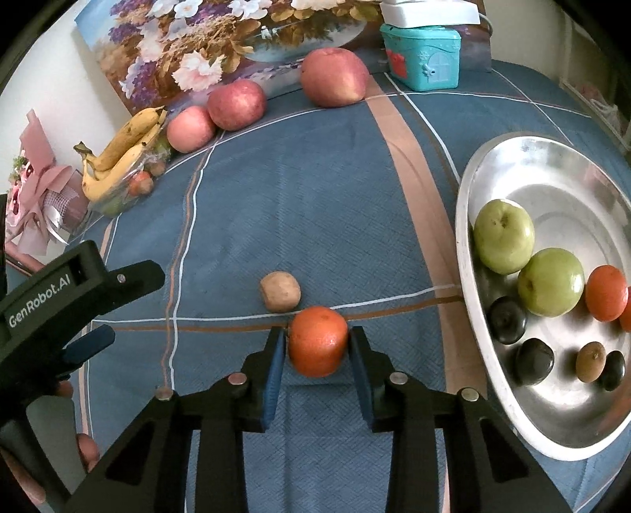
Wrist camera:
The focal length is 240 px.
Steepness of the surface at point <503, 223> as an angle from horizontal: 25°
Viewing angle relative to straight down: 30°
